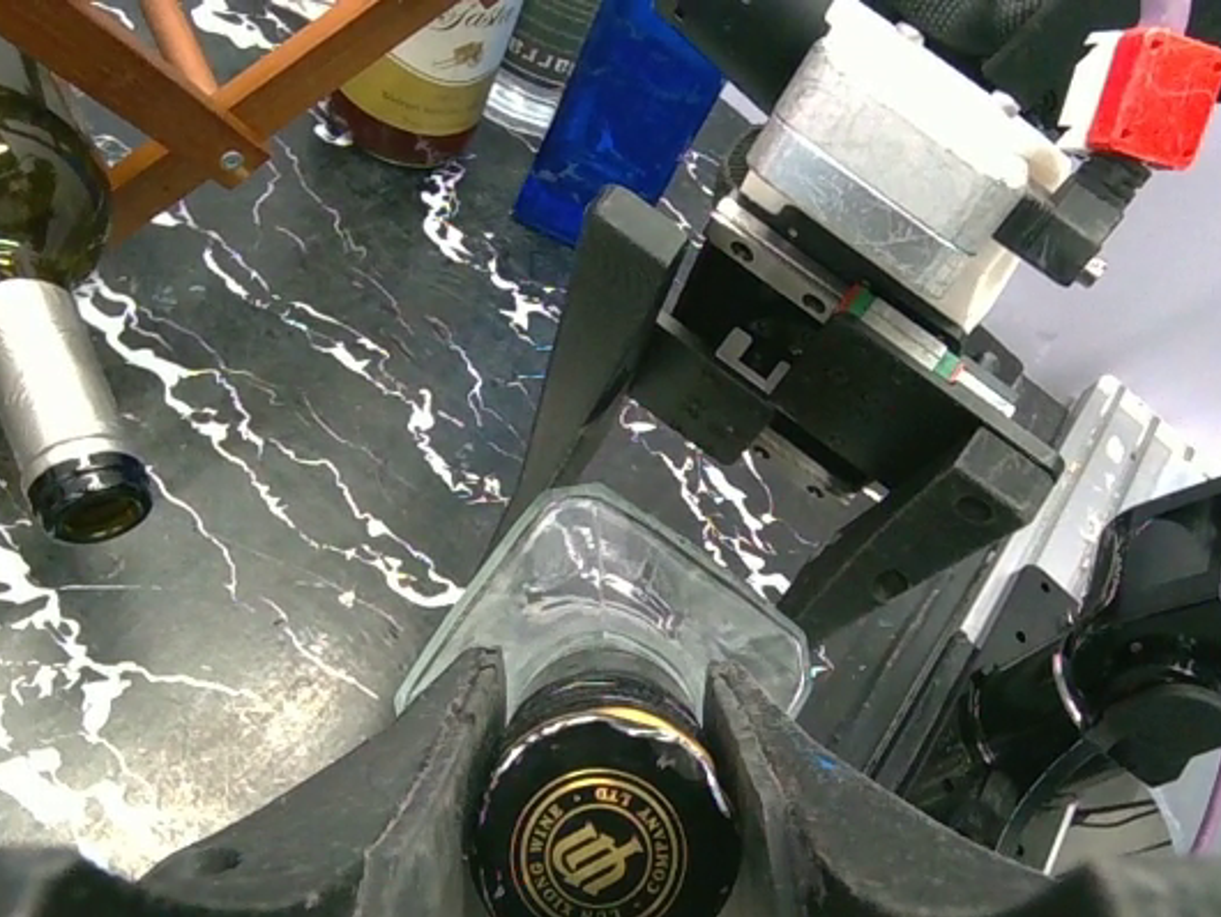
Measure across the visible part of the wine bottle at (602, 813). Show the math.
True size ≈ 2.8 cm
Endpoints: (493, 772), (738, 865)
Size in pixels = sqrt((738 - 493)^2 + (865 - 772)^2) = 262 px
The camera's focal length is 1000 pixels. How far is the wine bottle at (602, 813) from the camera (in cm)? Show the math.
Depth = focal length * true size / size in pixels = 1000 * 2.8 / 262 = 10.7 cm
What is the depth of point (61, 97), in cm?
28.9
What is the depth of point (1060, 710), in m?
0.394
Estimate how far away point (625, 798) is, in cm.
10.3
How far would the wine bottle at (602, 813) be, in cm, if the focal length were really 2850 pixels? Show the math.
Depth = focal length * true size / size in pixels = 2850 * 2.8 / 262 = 30.5 cm
